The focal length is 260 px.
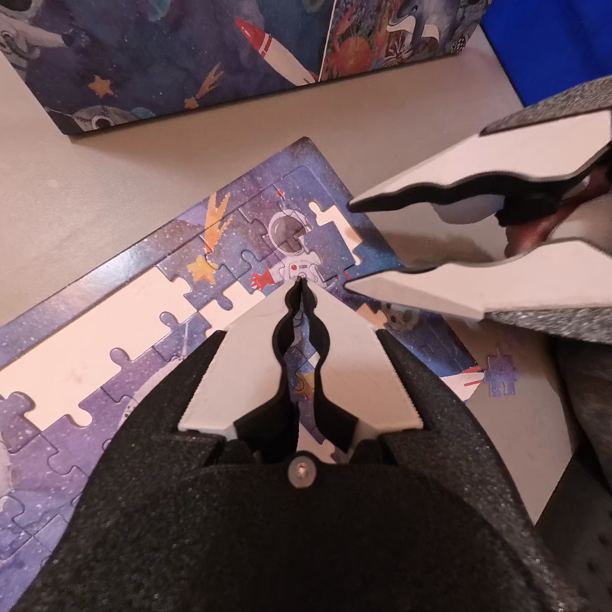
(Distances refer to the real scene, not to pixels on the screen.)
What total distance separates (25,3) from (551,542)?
0.404 meters

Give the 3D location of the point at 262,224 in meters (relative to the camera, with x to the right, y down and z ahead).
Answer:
(-0.026, -0.049, 0.153)

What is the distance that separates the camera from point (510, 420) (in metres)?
0.202

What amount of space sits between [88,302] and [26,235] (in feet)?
0.128

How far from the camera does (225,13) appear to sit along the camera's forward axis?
11.7 cm

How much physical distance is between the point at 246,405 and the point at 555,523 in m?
0.279

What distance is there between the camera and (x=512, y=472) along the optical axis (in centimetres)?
19.8

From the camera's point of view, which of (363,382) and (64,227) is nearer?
(363,382)

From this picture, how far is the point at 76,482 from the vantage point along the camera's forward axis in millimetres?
114

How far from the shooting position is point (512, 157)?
0.348 ft

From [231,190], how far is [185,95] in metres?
0.051

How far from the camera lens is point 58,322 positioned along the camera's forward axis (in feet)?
0.387

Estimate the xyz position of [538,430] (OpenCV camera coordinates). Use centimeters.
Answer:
(19.2, 10.3, 21.1)

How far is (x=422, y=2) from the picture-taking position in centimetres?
16.4

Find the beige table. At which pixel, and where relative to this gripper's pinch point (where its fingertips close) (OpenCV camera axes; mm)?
[83,172], offset (-110, -52, -26)

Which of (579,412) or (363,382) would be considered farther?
(579,412)

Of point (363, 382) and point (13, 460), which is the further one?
point (13, 460)

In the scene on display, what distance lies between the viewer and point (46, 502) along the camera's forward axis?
0.111m
